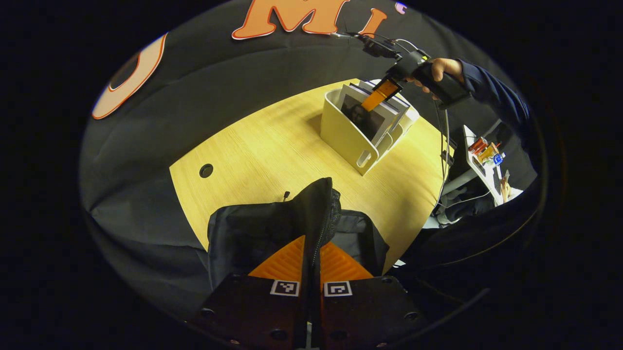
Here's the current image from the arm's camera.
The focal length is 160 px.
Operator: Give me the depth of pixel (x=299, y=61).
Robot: It's roughly 17.5 inches from the lens.
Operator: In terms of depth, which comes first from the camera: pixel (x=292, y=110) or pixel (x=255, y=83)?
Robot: I'd say pixel (x=255, y=83).
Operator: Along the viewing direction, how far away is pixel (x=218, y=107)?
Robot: Its depth is about 17.0 inches.
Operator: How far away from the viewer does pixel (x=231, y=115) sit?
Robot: 20.3 inches, roughly.
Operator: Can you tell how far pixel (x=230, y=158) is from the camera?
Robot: It's 19.7 inches away.
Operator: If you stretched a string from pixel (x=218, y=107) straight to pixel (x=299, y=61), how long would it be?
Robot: Looks like 14.5 inches.
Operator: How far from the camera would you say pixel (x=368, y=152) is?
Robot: It's 16.0 inches away.
